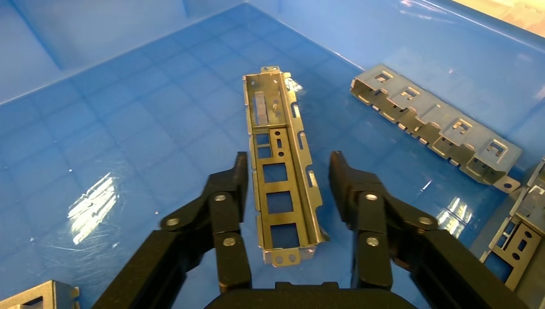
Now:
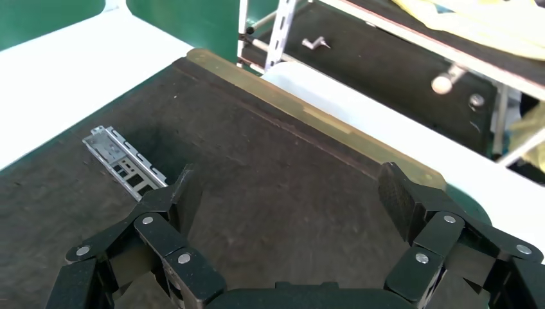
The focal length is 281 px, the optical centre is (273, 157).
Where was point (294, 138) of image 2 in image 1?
out of view
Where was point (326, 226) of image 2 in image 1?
out of view
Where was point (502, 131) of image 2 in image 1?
out of view
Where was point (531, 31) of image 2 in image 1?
out of view
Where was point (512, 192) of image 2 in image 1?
out of view
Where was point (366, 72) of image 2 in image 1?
out of view
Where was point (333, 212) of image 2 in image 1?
out of view
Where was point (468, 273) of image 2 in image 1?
on the gripper
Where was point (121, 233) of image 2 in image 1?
on the gripper
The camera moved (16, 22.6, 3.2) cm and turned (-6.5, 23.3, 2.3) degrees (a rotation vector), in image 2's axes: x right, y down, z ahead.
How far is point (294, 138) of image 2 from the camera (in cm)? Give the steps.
Same point in image 1: out of view, so can't triangulate
Estimated depth ≈ 38.5 cm
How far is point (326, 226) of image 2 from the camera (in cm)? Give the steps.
Same point in image 1: out of view, so can't triangulate
Estimated depth ≈ 31.9 cm
